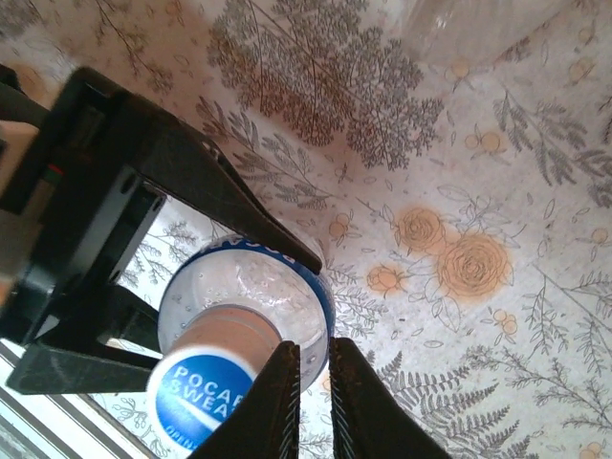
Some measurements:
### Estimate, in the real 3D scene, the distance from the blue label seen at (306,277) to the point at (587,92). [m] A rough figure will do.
Roughly 0.21 m

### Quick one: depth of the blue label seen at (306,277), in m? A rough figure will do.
Roughly 0.13 m

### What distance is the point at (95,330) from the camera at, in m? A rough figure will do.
Roughly 0.15 m

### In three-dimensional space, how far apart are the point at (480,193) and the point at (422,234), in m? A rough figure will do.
Roughly 0.04 m

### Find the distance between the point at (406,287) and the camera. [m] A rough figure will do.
Roughly 0.24 m

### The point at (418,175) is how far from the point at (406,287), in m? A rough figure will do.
Roughly 0.07 m

